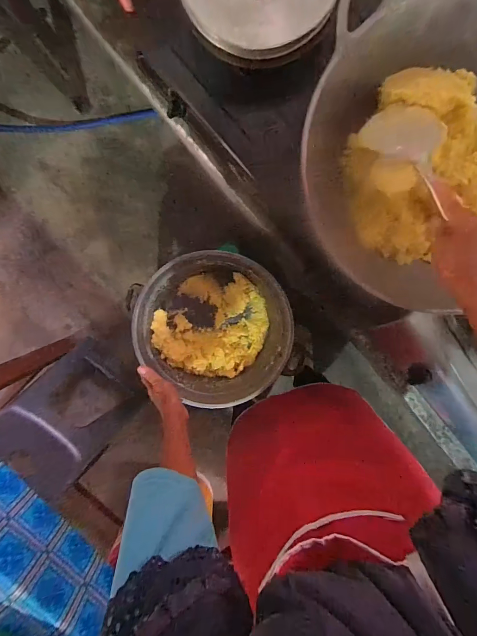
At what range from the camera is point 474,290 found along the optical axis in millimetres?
431

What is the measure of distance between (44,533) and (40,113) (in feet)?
4.104

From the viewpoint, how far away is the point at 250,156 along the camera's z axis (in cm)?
69.1

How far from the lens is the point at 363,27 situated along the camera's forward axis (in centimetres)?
44.5

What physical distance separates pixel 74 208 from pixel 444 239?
43.71 inches

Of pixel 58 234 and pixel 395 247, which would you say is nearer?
pixel 395 247

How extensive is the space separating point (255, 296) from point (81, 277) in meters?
0.748

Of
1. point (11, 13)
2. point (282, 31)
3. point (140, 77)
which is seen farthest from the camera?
point (11, 13)

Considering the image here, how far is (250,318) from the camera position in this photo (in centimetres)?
77.1

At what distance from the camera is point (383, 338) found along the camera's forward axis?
76.5 centimetres

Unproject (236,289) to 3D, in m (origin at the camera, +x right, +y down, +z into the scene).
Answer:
(-0.005, -0.063, 0.734)

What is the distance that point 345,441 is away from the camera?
658 mm

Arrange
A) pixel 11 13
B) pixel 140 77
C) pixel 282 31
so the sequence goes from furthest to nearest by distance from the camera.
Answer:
pixel 11 13, pixel 140 77, pixel 282 31

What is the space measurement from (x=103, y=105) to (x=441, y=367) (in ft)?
4.236

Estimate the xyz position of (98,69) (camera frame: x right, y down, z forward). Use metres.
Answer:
(-0.458, -0.813, 1.088)

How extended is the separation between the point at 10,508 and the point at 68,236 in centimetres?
84.8

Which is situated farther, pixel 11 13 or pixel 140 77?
pixel 11 13

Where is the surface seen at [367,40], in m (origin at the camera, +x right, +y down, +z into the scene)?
(0.176, -0.378, 0.454)

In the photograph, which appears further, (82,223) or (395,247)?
(82,223)

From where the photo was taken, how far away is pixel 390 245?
1.871ft

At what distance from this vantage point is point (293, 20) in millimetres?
529

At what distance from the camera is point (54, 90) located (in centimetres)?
107.0

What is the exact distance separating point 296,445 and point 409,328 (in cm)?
33.8
